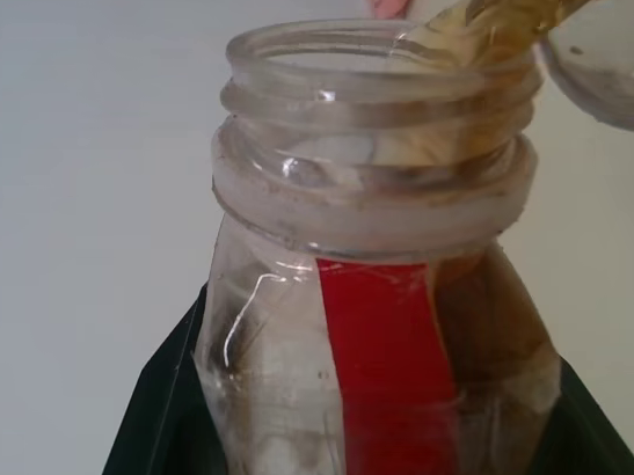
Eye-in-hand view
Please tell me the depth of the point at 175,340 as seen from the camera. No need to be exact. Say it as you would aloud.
Three inches.
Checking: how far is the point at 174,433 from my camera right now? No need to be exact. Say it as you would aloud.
Two inches.
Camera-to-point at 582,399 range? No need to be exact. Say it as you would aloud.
Three inches.
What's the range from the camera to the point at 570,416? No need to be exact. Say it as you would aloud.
Three inches.
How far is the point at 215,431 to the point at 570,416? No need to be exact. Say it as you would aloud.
Two inches.
